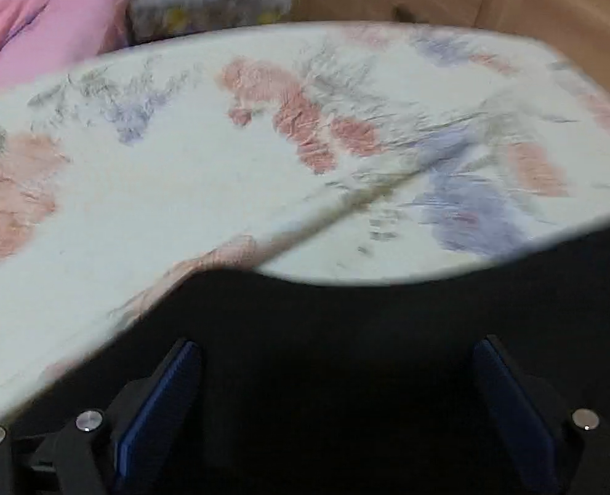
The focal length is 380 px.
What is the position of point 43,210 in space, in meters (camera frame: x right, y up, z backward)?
(-0.145, 0.020, -0.173)

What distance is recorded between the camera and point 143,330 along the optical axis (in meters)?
0.125

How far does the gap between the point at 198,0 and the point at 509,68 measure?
1.062 meters

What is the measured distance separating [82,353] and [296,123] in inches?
6.80

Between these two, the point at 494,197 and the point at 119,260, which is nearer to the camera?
the point at 119,260

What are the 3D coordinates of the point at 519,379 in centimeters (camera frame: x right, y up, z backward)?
(5.5, -3.5, -8.3)

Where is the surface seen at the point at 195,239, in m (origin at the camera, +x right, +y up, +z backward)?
(-0.050, 0.004, -0.170)

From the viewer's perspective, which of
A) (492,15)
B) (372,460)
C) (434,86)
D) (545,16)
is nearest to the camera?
(372,460)

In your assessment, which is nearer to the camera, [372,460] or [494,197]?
[372,460]

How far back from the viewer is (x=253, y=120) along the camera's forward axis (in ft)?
0.733

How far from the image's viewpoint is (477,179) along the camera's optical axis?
20.8cm

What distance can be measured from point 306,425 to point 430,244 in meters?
0.106

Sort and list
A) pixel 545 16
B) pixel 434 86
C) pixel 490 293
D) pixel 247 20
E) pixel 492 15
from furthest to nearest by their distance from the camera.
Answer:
pixel 247 20
pixel 492 15
pixel 545 16
pixel 434 86
pixel 490 293

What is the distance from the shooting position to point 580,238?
0.538 feet

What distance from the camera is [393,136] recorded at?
0.735 ft

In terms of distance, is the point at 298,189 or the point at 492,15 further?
the point at 492,15

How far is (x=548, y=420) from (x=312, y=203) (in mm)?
144

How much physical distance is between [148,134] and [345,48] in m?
0.184

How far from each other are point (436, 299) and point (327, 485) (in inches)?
3.19

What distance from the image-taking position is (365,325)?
13.1cm

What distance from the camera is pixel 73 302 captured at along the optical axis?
0.146 metres

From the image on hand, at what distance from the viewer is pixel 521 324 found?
137 millimetres

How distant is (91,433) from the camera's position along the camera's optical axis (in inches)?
2.64
